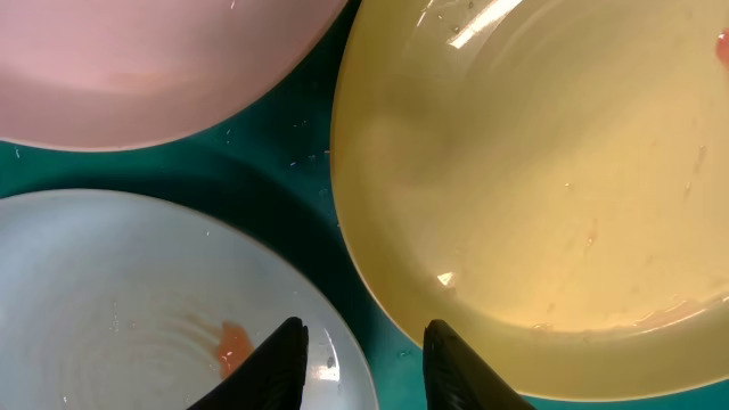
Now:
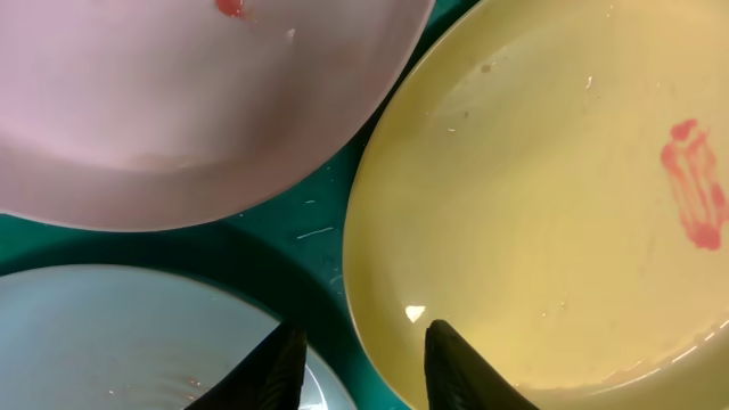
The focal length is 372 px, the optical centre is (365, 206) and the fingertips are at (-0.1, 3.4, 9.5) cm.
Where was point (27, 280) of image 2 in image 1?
[19, 205]
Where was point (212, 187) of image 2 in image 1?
[190, 103]
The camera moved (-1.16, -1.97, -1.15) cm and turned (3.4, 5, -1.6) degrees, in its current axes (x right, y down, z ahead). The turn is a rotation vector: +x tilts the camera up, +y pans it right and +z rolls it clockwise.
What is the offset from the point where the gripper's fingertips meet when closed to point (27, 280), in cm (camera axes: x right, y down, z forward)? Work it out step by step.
Match in image 1: (19, 205)
Lens distortion: small
Without the rotation = (19, 205) rotated by (-3.4, -5, 1.6) degrees = (-48, 217)
Parallax in x = -48 - 27 = -75 px
Pixels from centre = -48 - 365 = -413 px
Depth = (focal length * move right - pixels from centre * move ahead) / parallax = (372 * (-1.16) - (-413) * (-1.15)) / (-75) = (-431.52 - 474.95) / (-75) = -906.47 / (-75) = 12.1 cm
Right of the camera ≈ -11.2 cm
Down from the camera ≈ 2.5 cm
Offset = (right, down, depth) - fingertips = (-11.2, 2.5, 12.1) - (-0.1, 3.4, 9.5) = (-11.1, -0.9, 2.6) cm
Between the fingers? no
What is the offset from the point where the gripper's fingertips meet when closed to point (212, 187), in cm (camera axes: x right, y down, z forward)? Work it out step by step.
Match in image 1: (190, 103)
Lens distortion: small
Without the rotation = (190, 103) rotated by (-3.4, -5, 1.6) degrees = (154, 117)
Parallax in y = 117 - 187 = -70 px
Pixels from centre = 117 - 206 = -89 px
Depth = (focal length * move down - pixels from centre * move ahead) / parallax = (372 * (-1.97) - (-89) * (-1.15)) / (-70) = (-732.84 - 102.35) / (-70) = -835.19 / (-70) = 11.9 cm
Right of the camera = (x - centre x) * depth / focal length = (212 - 365) * 11.9 / 372 = -4.9 cm
Down from the camera = (y - centre y) * depth / focal length = (187 - 206) * 11.9 / 372 = -0.6 cm
Offset = (right, down, depth) - fingertips = (-4.9, -0.6, 11.9) - (-0.1, 3.4, 9.5) = (-4.8, -4.0, 2.4) cm
Between the fingers? no
